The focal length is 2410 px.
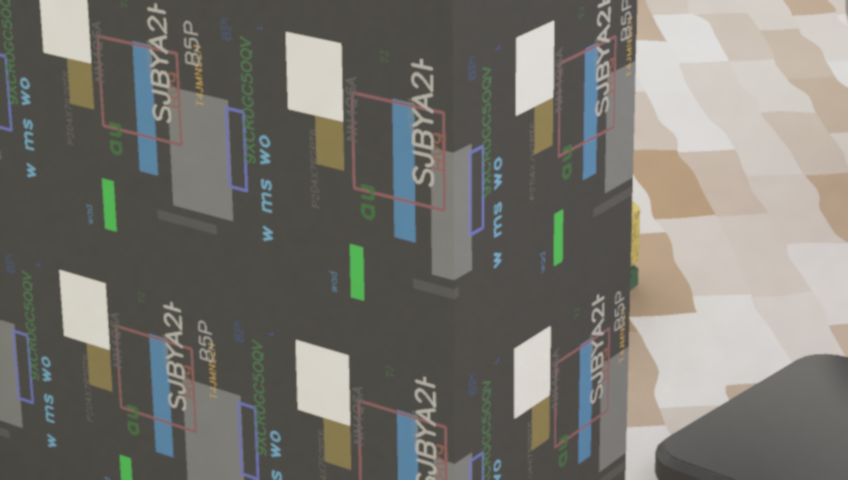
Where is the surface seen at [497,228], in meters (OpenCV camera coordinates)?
(0.013, -0.002, 0.413)

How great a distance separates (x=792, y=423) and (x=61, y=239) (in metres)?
0.184

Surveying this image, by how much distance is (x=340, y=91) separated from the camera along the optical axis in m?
0.406

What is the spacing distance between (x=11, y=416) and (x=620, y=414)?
0.401 feet

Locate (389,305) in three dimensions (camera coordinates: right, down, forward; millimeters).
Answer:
(-6, 11, 415)

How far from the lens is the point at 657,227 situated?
2.245 ft

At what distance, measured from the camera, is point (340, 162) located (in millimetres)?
411

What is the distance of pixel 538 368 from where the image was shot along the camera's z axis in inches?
17.11

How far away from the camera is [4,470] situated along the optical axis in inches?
19.31

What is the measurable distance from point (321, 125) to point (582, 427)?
3.31 inches

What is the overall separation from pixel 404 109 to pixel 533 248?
1.61 inches

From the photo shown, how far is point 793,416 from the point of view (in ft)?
1.817

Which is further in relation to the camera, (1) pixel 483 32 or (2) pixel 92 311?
(2) pixel 92 311

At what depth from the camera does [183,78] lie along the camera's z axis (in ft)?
1.398

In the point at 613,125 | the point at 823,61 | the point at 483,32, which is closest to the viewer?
the point at 483,32

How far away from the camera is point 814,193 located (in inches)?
27.87

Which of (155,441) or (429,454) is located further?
(155,441)

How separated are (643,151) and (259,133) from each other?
33.7cm

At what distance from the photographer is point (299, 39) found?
16.04 inches

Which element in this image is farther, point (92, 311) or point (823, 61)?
point (823, 61)

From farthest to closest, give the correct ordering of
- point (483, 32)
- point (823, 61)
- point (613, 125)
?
1. point (823, 61)
2. point (613, 125)
3. point (483, 32)

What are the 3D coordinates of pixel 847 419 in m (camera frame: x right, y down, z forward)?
(0.097, 0.041, 0.552)

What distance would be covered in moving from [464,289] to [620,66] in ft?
0.186
